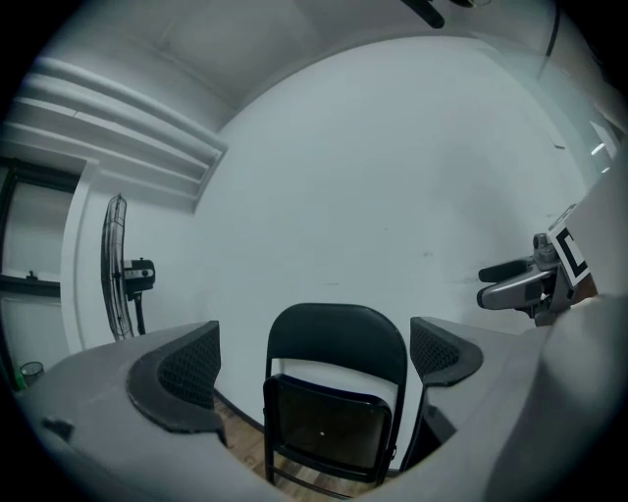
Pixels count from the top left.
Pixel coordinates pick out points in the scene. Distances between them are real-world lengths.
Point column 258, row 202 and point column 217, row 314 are 69.3 cm apart.
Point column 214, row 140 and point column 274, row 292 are 118.4 cm apart.
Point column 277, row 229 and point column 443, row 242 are 55.6 cm apart.
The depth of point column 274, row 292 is 55.1 cm.
